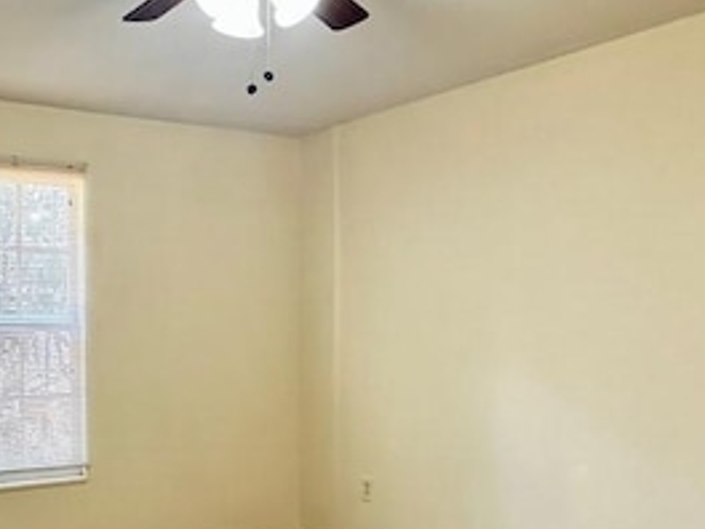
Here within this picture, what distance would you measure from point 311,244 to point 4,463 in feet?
6.83

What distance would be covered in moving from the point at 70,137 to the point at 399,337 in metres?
1.96

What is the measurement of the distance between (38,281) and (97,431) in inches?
32.6

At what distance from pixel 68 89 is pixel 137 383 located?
154cm

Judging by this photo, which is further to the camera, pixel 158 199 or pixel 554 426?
pixel 158 199

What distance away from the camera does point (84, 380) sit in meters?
4.25

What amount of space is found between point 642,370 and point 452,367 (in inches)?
38.9

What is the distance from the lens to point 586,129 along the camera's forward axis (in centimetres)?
359

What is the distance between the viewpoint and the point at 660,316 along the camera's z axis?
3.29m

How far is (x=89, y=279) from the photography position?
4293mm

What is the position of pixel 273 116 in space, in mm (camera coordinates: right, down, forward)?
(-435, -772, 4583)

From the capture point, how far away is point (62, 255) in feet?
13.9

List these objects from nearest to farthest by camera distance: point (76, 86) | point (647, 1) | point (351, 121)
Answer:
point (647, 1), point (76, 86), point (351, 121)

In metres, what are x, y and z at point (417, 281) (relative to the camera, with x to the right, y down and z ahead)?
(0.31, 0.10, 4.31)

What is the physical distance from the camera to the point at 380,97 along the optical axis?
426 cm

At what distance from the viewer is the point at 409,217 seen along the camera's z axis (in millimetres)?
4375

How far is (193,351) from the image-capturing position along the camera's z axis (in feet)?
15.2

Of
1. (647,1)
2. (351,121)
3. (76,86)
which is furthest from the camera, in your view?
(351,121)

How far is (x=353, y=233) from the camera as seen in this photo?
472 centimetres

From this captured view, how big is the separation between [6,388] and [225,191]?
161 cm

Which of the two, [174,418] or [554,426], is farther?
[174,418]

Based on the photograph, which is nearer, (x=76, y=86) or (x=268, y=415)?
(x=76, y=86)

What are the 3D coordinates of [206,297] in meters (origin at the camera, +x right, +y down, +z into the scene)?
(-0.82, 0.19, 4.71)
